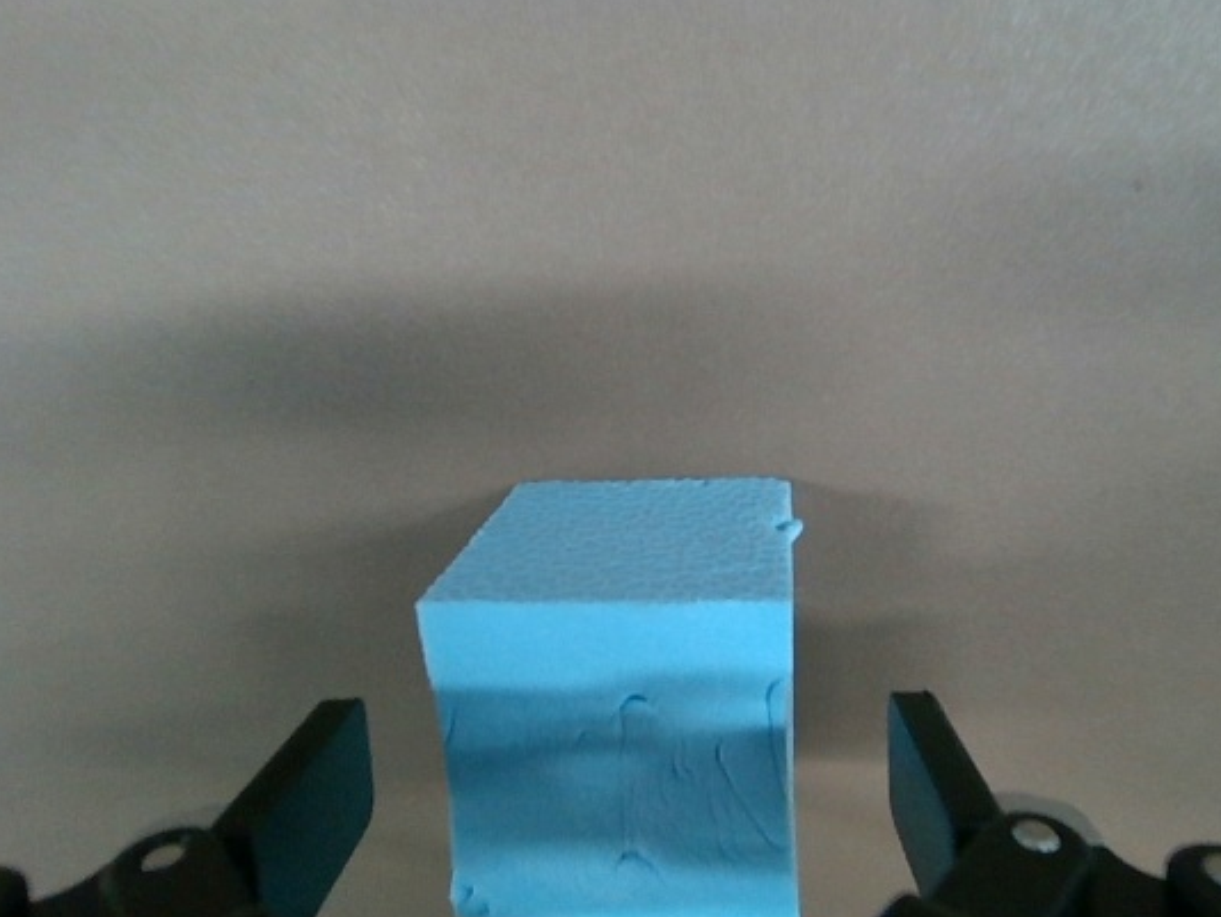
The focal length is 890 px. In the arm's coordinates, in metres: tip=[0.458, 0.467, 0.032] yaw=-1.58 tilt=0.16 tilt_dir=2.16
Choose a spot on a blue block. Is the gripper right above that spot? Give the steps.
Blue block: pixel (613, 744)
Spot straight below the gripper: (631, 714)
Offset right in the picture ≈ 0.003 m
Offset up in the picture ≈ 0.015 m (measured parallel to the ground, though from here the point appears below the landing spot)
Picture right, in the arm's axes = (cos(yaw), sin(yaw)) = (cos(-1.58), sin(-1.58)) = (-0.009, -1.000)
Picture up, in the arm's axes = (-sin(yaw), cos(yaw)) = (1.000, -0.009)
Move = offset right × picture right + offset up × picture up = 0.003 × (-0.009, -1.000) + 0.015 × (1.000, -0.009) = (0.015, -0.003) m
Target = tip + move = (0.458, 0.467) + (0.015, -0.003) = (0.473, 0.464) m
Distance to move = √(0.015² + (-0.003)²) = 0.015 m
Lined up (within 0.02 m)? 0.015 < 0.02, so yes
